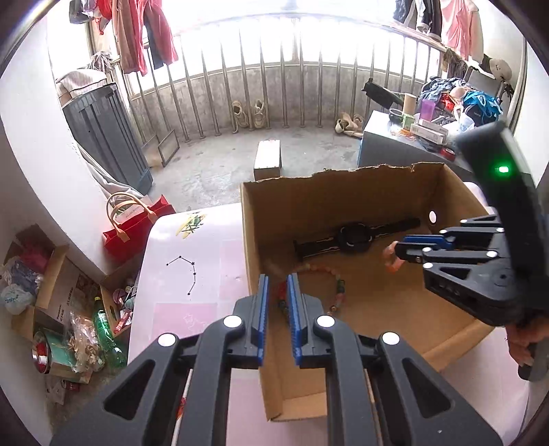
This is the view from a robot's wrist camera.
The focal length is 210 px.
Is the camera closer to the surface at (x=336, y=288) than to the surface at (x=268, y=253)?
Yep.

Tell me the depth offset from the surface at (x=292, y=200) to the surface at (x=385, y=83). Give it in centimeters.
The gap is 93.7 centimetres.

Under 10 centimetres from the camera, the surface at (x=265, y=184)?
Nope.

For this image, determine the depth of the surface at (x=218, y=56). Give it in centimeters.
Looks like 105.0 centimetres.

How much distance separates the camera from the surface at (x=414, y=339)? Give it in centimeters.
19.2 centimetres, roughly.

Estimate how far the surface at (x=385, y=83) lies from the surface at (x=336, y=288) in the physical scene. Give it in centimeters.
Close to 175.3 centimetres.

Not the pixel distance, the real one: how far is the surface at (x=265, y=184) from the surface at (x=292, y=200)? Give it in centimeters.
Roughly 4.1 centimetres in a straight line.

